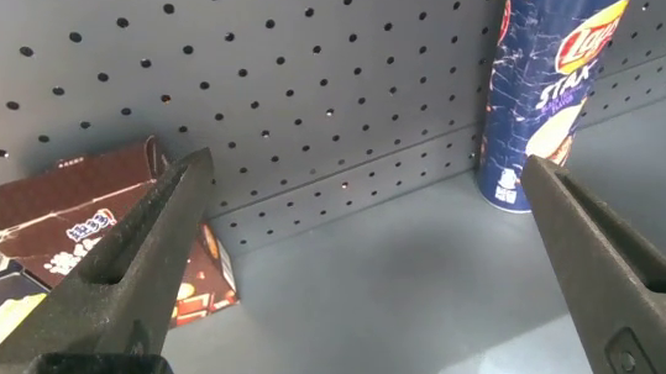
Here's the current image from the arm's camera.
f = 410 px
Need to know the nearer one: the brown box at 48,230 or the spot at 277,372.
the brown box at 48,230

Need depth of the spot at 98,122 from the camera.
approx. 225 millimeters

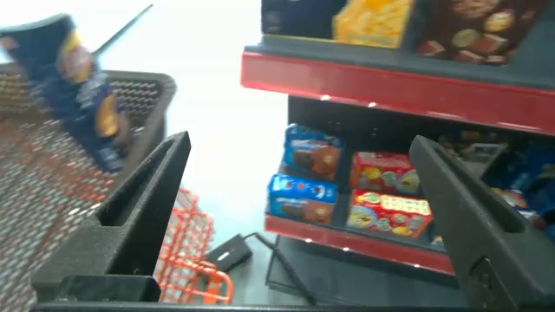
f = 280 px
Need to know the nearer one: the spot at 359,132 or the spot at 435,85.
the spot at 435,85

Need depth of the spot at 363,204 from the camera.
approx. 562 millimeters

